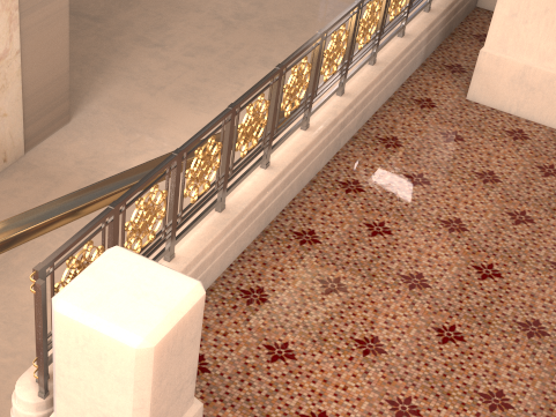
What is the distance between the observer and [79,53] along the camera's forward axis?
41.0ft

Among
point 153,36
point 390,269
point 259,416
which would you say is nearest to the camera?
point 259,416

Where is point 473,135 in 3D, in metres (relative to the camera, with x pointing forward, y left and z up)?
(5.99, -1.11, 0.40)

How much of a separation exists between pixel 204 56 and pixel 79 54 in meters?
1.54

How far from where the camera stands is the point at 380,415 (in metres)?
4.08

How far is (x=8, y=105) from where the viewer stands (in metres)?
10.0

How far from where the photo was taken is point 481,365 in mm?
4399

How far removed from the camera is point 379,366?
14.1 feet

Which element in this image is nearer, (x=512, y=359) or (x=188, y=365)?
(x=188, y=365)

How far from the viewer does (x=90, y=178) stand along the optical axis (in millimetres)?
10391

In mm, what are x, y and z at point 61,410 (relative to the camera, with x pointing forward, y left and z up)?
(3424, 745, -695)

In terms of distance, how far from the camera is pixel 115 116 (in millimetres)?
11435

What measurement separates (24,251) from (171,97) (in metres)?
3.29

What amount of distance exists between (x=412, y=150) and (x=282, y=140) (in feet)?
3.33

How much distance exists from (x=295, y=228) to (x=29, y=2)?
5736 millimetres

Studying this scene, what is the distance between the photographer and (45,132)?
35.5 ft

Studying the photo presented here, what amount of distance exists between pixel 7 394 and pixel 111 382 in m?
4.96

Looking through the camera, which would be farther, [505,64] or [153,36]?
[153,36]

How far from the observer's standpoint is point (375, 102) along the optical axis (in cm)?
598

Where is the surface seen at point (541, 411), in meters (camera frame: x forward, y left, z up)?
(4.22, -1.08, -0.84)

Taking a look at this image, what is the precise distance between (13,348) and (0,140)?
8.74ft

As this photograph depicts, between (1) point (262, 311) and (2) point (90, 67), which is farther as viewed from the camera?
(2) point (90, 67)

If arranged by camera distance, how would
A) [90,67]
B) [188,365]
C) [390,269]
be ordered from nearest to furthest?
[188,365], [390,269], [90,67]
